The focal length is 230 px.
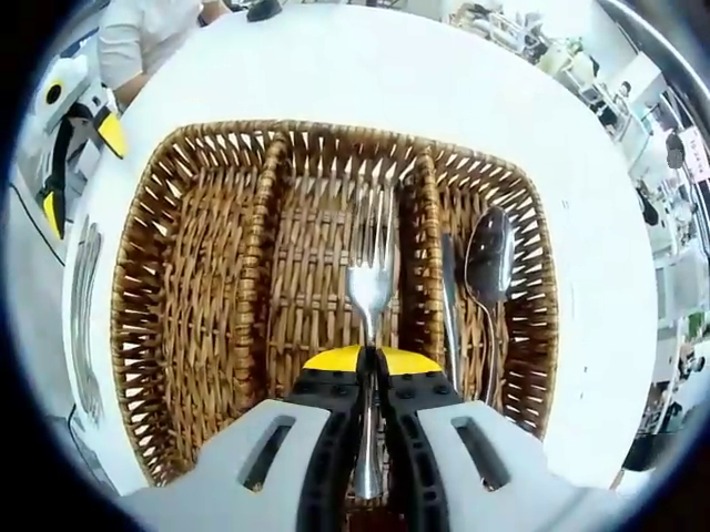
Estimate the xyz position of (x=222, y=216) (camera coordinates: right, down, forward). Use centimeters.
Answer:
(-9.4, -2.0, 13.2)

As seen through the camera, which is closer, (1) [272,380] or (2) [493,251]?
(1) [272,380]

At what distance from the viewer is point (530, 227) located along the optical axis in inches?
5.05

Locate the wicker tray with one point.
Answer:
(144, 321)

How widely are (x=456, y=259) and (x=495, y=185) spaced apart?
0.060 meters

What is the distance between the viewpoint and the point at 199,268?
0.121m

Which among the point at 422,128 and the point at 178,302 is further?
the point at 422,128

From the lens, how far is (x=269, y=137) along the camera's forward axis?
0.379ft

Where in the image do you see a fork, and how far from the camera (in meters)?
(369,277), 0.133 meters

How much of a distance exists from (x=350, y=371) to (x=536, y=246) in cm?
13.2

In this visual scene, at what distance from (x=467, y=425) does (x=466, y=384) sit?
87 millimetres

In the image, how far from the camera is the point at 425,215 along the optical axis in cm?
11.2

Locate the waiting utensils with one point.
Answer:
[83,321]

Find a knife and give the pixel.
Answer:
[448, 299]

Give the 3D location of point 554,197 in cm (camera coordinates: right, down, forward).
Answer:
(20.8, -5.5, 19.6)

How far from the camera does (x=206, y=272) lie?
0.122 metres

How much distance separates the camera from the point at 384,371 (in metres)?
0.084

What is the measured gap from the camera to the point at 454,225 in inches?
5.85

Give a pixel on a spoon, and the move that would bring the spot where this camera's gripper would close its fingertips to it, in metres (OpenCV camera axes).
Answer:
(488,266), offset (0.063, -0.043, 0.003)

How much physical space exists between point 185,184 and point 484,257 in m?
0.209

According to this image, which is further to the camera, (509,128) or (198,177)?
(509,128)

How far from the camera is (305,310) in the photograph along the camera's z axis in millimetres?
124
